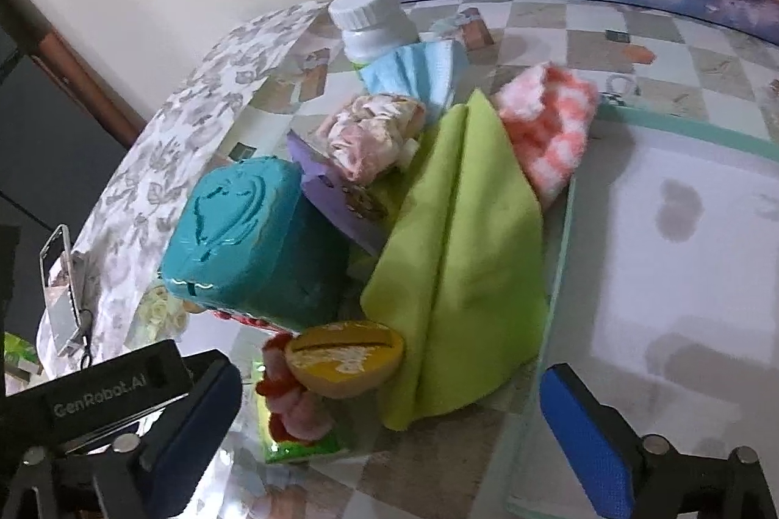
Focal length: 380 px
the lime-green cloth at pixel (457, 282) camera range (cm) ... 16.3
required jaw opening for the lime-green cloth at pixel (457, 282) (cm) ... 8.4
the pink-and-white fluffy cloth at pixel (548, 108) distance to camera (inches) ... 7.3
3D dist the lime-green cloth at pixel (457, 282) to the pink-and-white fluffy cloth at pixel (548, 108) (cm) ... 11.3
